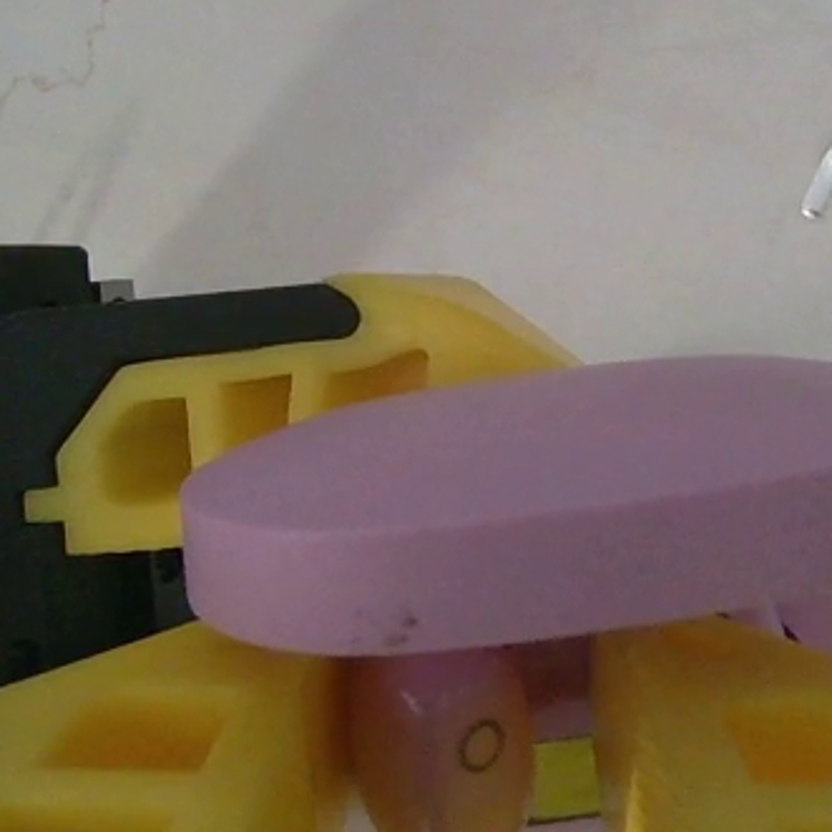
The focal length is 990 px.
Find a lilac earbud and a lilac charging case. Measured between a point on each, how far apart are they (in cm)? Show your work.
Lilac earbud: pixel (433, 772), depth ≈ 7.5 cm
Lilac charging case: pixel (576, 496), depth ≈ 6.1 cm
Gap across the image ≈ 2.6 cm
Depth gap = 7.5 − 6.1 = 1.4 cm
Straight-line distance = √(gap across the image² + depth gap²) = √(2.6² + 1.4²) = 3.0 cm
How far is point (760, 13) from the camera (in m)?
0.324
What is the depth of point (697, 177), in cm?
33.3
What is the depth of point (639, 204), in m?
0.342
